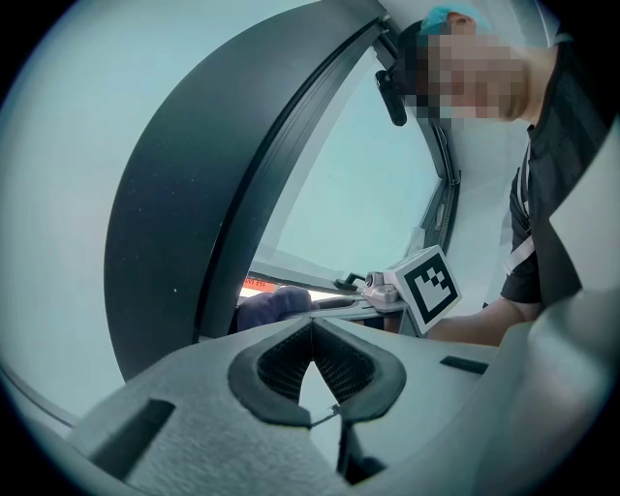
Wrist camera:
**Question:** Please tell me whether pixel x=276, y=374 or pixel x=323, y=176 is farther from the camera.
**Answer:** pixel x=323, y=176

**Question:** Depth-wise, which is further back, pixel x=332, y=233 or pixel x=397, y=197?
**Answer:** pixel x=397, y=197

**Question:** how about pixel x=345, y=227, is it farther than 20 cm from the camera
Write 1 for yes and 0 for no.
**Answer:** 1

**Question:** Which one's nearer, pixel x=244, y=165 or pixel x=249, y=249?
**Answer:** pixel x=244, y=165

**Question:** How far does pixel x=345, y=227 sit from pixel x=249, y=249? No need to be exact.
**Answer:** about 36 cm

